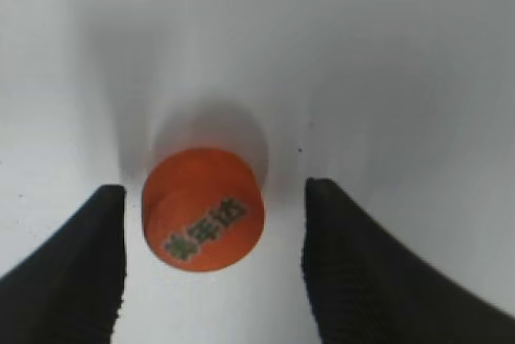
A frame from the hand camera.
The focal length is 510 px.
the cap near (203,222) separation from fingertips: 0.9 cm
